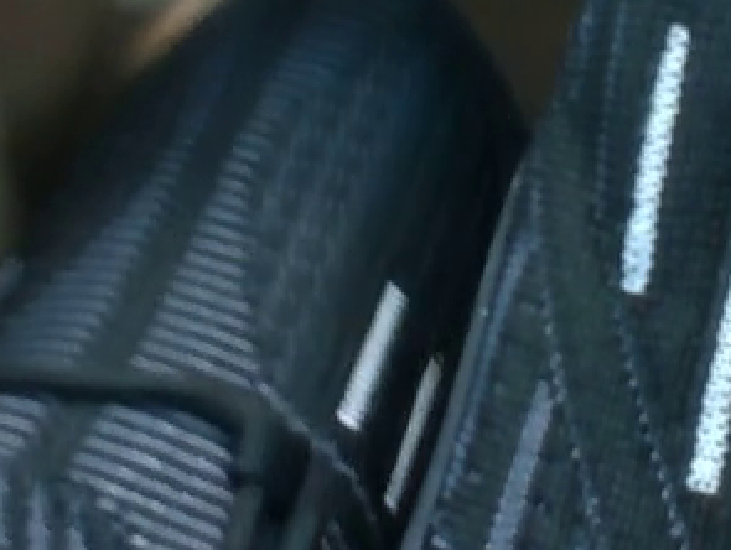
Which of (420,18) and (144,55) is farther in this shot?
(144,55)

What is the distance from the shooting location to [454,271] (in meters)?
0.244

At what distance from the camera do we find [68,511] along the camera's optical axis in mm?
191

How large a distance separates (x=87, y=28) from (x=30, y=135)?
31mm

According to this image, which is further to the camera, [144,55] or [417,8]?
[144,55]

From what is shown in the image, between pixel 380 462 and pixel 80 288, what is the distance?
5.2cm

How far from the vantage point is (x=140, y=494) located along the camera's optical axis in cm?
19.5

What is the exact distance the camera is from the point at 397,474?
0.716ft

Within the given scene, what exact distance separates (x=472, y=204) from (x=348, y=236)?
30 millimetres

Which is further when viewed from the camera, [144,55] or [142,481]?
[144,55]

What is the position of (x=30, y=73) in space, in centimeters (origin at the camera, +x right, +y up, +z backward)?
(-6.4, 3.9, -29.7)

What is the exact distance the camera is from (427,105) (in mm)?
250

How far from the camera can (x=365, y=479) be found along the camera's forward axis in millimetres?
211

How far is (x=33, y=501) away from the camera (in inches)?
7.52

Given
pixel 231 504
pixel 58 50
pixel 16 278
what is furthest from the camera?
pixel 58 50

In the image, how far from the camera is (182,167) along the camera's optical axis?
0.238m

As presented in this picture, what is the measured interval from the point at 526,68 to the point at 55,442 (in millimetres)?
138

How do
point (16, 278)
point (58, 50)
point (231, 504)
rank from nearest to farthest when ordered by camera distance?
point (231, 504) → point (16, 278) → point (58, 50)

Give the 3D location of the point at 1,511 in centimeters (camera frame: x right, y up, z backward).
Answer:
(-4.5, -2.9, -18.9)

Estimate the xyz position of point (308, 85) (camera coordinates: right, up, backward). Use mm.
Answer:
(-9, 31, -245)

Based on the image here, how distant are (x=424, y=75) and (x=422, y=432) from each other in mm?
62

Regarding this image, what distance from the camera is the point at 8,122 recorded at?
29.0cm
